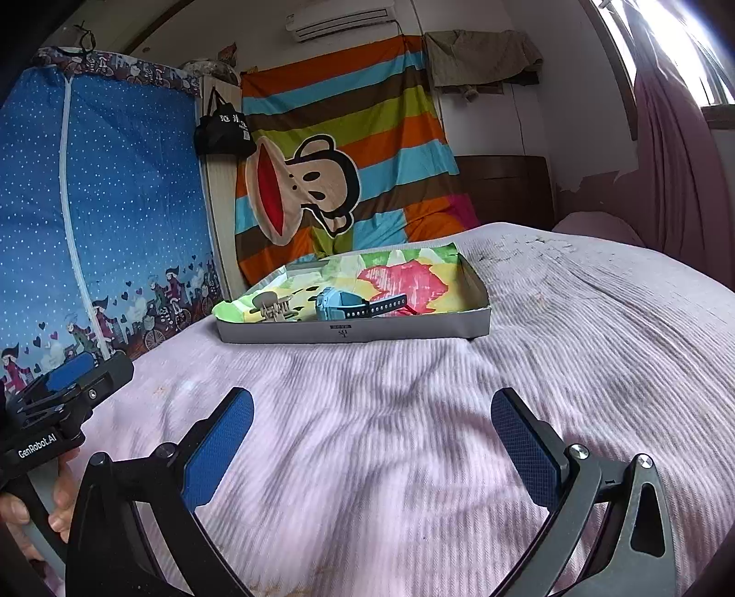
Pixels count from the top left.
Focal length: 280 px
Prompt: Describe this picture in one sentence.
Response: A gripper's two jaws reach over a bed with a pale striped cover, where a shallow box holds a few small items, with a colourful striped monkey hanging on the wall behind.

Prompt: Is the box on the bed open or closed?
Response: It is open at the top.

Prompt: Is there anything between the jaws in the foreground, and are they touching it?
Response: No, they aren't holding anything.

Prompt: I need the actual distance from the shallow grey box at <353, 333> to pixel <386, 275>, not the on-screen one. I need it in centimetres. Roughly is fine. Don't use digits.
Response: Twenty-one centimetres

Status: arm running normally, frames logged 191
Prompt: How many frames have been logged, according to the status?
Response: 191 frames

